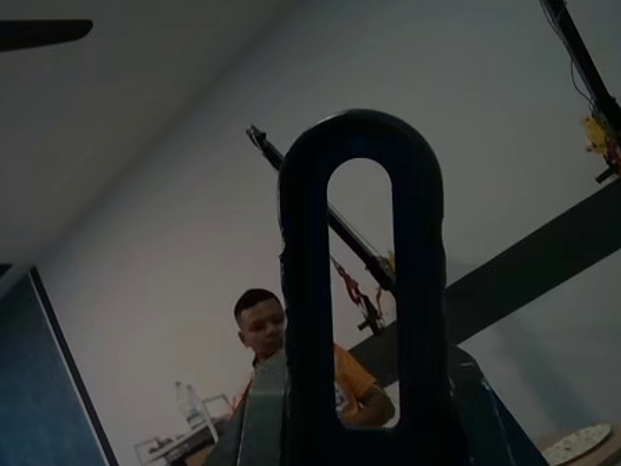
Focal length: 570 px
Operator: How far off is the surface at (398, 254) from whoever took this picture in inches? No need to be exact. Just the number.
Robot: 3
Operator: Estimate how far from the lens the surface at (408, 137) is. (in inches) No need to be exact. Just the number.
Robot: 3
Operator: What's the distance to the surface at (343, 440) from the camera position in inches? No need to be exact. Just the number.
Robot: 3
Operator: depth from camera for the surface at (282, 450)
(in inches) No need to be exact. Just the number.
Robot: 3
Operator: does the surface at (293, 151) sit further than 2 inches away from the lens
Robot: Yes
Operator: From the camera, how far is the surface at (325, 258) in inches? No need to be exact. Just the number.
Robot: 3
Operator: What's the distance to the surface at (279, 400) from the camera position in inches? No need to be exact. Just the number.
Robot: 3
